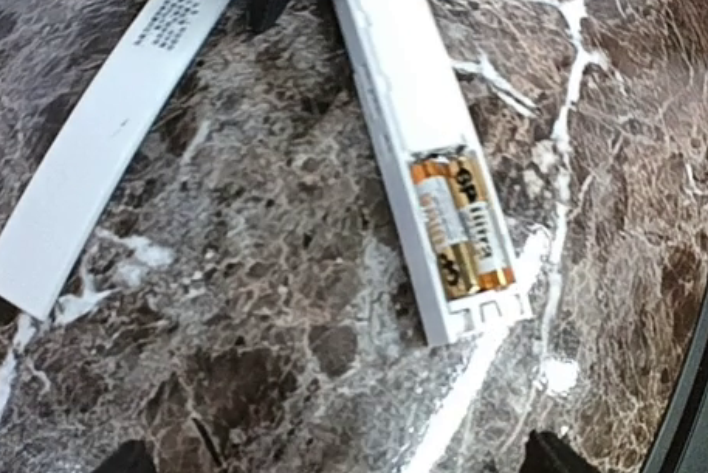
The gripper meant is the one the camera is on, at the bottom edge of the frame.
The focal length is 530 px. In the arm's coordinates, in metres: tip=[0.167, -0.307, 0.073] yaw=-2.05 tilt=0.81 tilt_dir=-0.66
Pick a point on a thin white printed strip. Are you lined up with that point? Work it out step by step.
Thin white printed strip: pixel (58, 211)
Going straight down, the gripper lands at: (305, 438)
Error right in the image ≈ -0.082 m
Error up in the image ≈ 0.069 m
Image right, in the arm's axes = (cos(yaw), sin(yaw)) = (cos(-2.05), sin(-2.05)) = (-0.461, -0.887)
Image up, in the arm's axes = (-sin(yaw), cos(yaw)) = (0.887, -0.461)
Move = error right × image right + error up × image up = -0.082 × (-0.461, -0.887) + 0.069 × (0.887, -0.461) = (0.099, 0.041) m
Goal = tip + move = (0.167, -0.307) + (0.099, 0.041) = (0.266, -0.266) m
Length of the move = √(0.099² + 0.041²) = 0.107 m
Lined up (within 0.02 m)? 0.107 ≥ 0.02, so no
